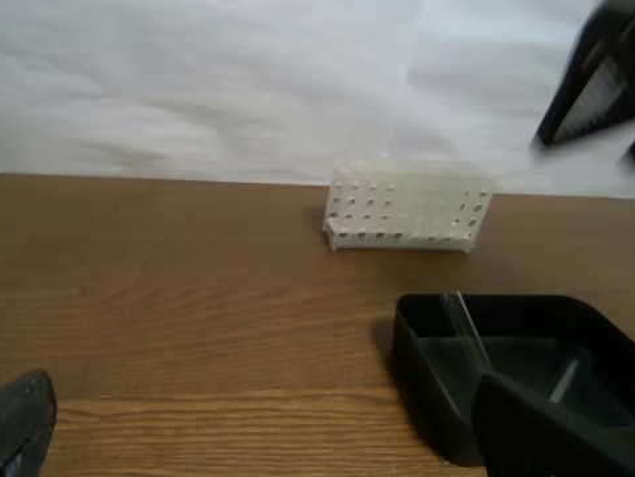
Projected onto the approach axis, the distance from the fingertips to the tray at 427,371 comes to 16.4 cm.
The off-center distance of the tray at 427,371 from the gripper centerline is 10.7 cm right.
